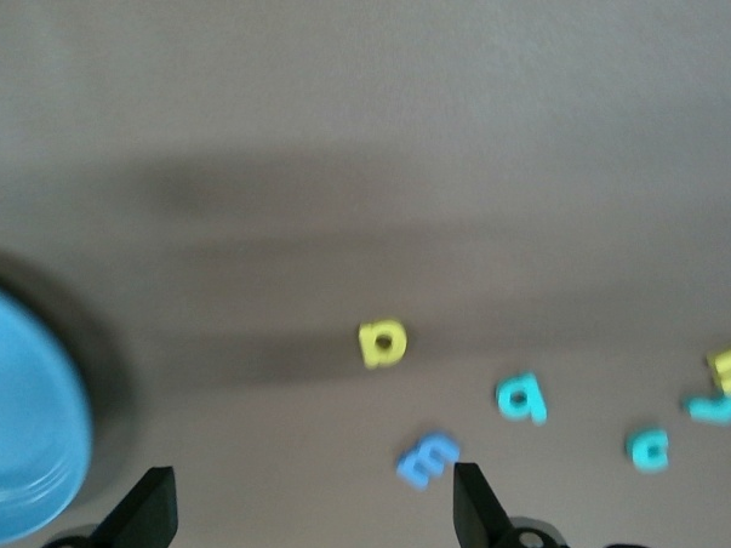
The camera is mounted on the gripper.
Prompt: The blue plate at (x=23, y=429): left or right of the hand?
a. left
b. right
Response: a

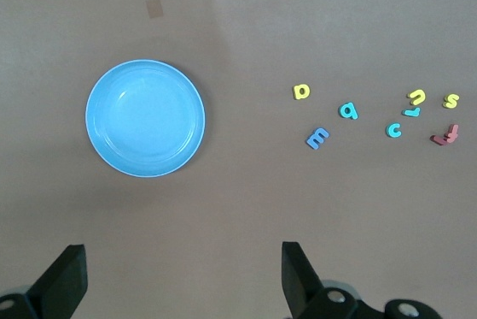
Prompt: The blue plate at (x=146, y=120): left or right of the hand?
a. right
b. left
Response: b

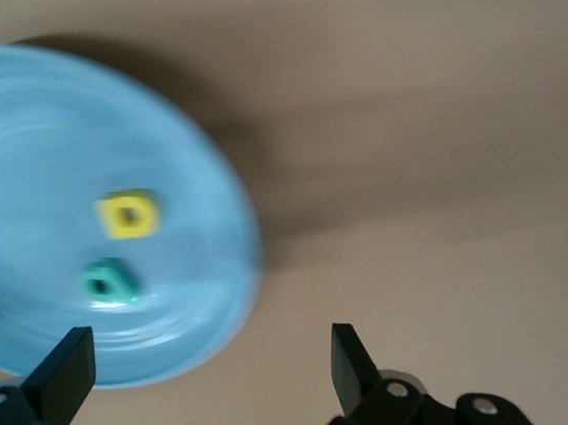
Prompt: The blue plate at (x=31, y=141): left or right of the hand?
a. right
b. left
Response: b

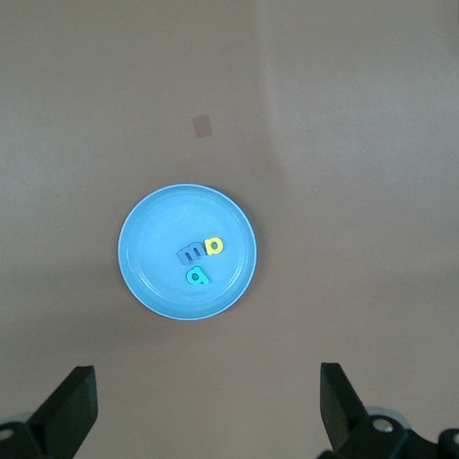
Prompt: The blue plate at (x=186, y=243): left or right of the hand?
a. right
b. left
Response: b

